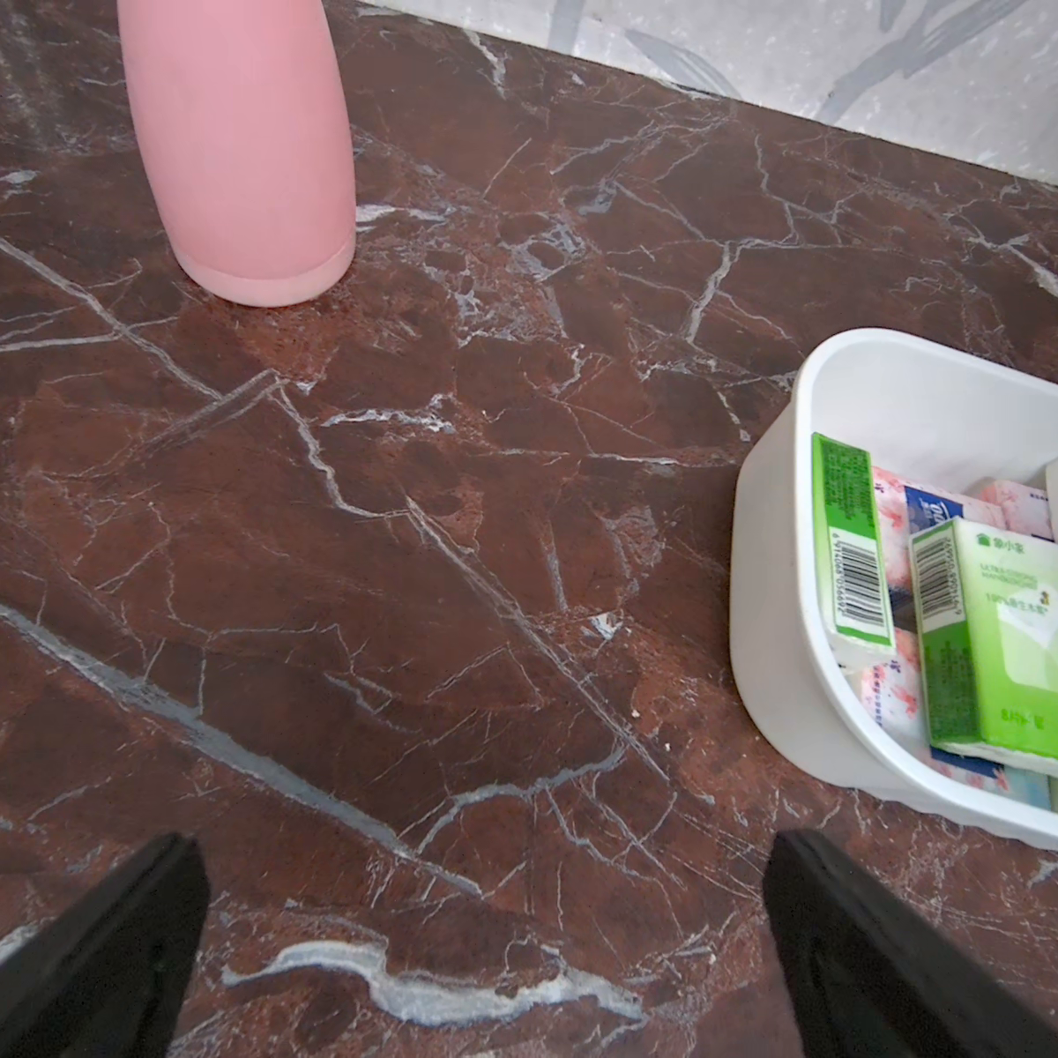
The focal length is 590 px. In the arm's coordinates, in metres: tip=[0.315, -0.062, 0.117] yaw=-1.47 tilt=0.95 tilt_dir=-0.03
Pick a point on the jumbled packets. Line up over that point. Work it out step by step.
Jumbled packets: pixel (849, 549)
Spot straight below the gripper: (420, 854)
Offset right in the image ≈ 0.135 m
Offset up in the image ≈ 0.086 m
Image right, in the arm's axes = (cos(yaw), sin(yaw)) = (cos(-1.47), sin(-1.47)) = (0.101, -0.995)
Image up, in the arm's axes = (-sin(yaw), cos(yaw)) = (0.995, 0.101)
Move = offset right × image right + offset up × image up = 0.135 × (0.101, -0.995) + 0.086 × (0.995, 0.101) = (0.099, -0.126) m
New position = tip + move = (0.315, -0.062) + (0.099, -0.126) = (0.414, -0.188) m
Distance to move = √(0.099² + (-0.126)²) = 0.160 m
Lined up already (within 0.02 m)? 0.160 ≥ 0.02, so no
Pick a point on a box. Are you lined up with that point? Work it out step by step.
Box: pixel (771, 642)
Spot straight below the gripper: (420, 854)
Offset right in the image ≈ 0.110 m
Offset up in the image ≈ 0.059 m
Image right, in the arm's axes = (cos(yaw), sin(yaw)) = (cos(-1.47), sin(-1.47)) = (0.101, -0.995)
Image up, in the arm's axes = (-sin(yaw), cos(yaw)) = (0.995, 0.101)
Move = offset right × image right + offset up × image up = 0.110 × (0.101, -0.995) + 0.059 × (0.995, 0.101) = (0.070, -0.103) m
New position = tip + move = (0.315, -0.062) + (0.070, -0.103) = (0.385, -0.165) m
Distance to move = √(0.070² + (-0.103)²) = 0.125 m
Lined up (within 0.02 m)? 0.125 ≥ 0.02, so no
